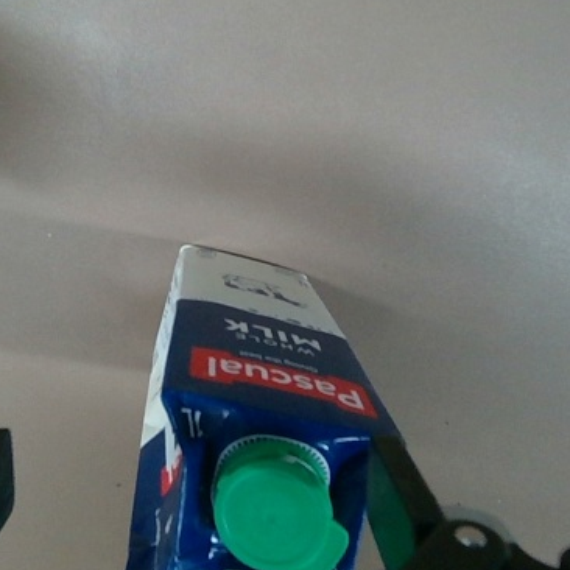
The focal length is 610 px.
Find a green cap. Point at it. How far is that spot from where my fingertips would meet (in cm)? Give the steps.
Where the fingertips would meet: at (191, 466), depth ~ 16.4 cm
Green cap: at (274, 520), depth ~ 15.5 cm
Ahead = object depth - fingertip depth = 15.5 - 16.4 = -0.9 cm
Right of the fingertips ~ 2.2 cm
Down from the fingertips ~ 1.1 cm
Distance = sqrt(ahead**2 + right**2 + down**2) = sqrt((-0.9)**2 + 2.2**2 + 1.1**2) = 2.6 cm
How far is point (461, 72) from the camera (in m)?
0.34
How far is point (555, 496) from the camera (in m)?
0.39
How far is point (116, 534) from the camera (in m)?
0.38
